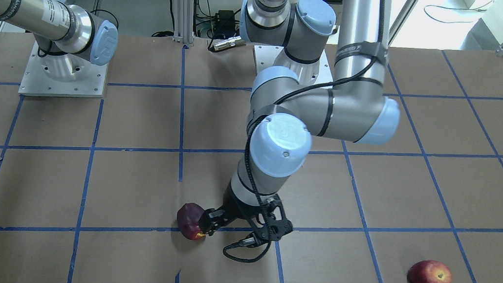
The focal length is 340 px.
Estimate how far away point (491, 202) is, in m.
0.94
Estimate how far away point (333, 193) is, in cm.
92.6
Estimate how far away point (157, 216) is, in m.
0.86
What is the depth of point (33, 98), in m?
1.04
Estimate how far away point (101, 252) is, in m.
0.82
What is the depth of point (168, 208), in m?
0.88
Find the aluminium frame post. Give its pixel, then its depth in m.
(184, 9), 1.088 m
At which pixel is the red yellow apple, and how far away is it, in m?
(425, 275), 0.766 m
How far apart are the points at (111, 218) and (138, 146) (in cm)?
22.5
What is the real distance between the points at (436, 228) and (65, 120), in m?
1.06
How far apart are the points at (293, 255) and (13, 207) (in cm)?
70.9
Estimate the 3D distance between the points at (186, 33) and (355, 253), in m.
0.87
